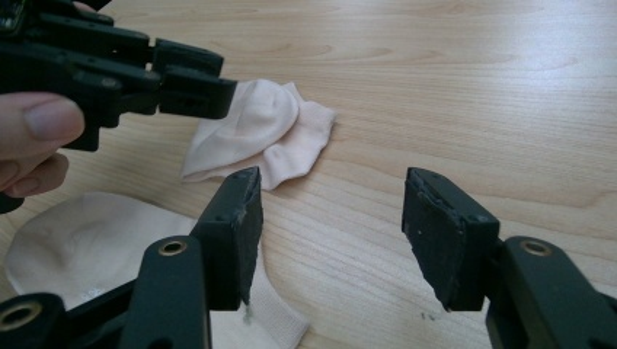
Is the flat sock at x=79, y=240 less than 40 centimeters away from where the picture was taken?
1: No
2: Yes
2
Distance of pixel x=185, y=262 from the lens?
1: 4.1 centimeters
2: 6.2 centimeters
2
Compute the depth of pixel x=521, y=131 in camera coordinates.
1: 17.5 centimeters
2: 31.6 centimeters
1
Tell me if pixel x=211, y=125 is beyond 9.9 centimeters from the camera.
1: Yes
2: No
1
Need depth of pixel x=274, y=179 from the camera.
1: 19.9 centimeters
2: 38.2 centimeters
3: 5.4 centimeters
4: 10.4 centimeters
1
